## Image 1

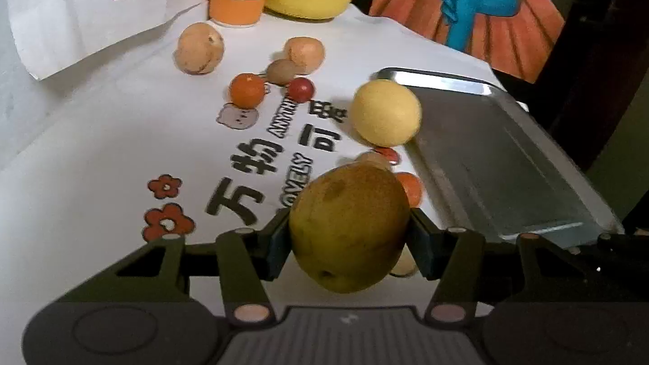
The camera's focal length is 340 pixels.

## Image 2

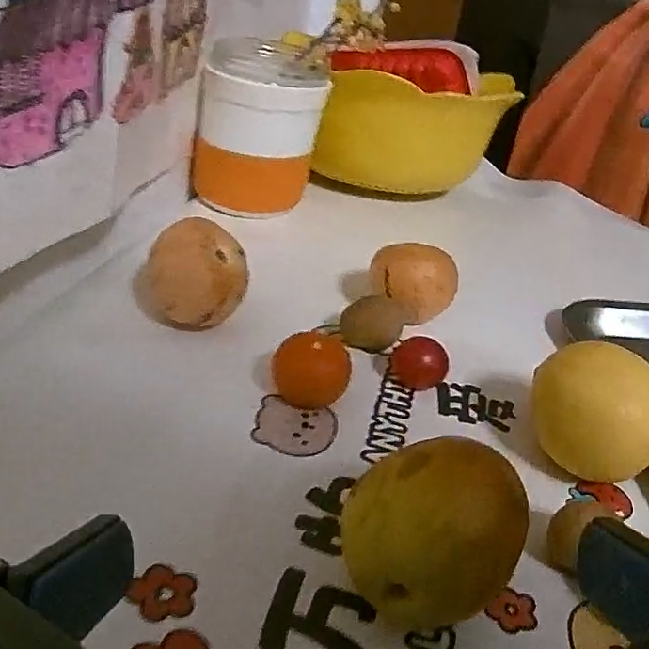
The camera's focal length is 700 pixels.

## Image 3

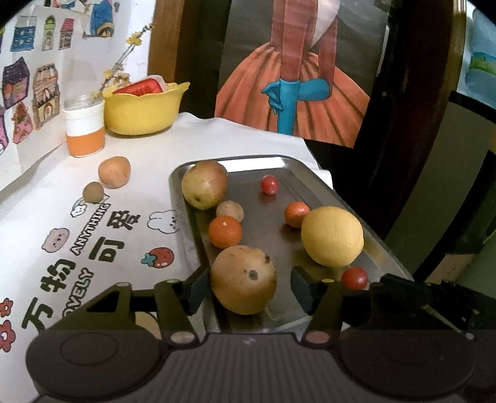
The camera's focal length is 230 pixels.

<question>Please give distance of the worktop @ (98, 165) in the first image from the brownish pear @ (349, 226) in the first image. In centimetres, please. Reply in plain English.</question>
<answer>~17.5 centimeters</answer>
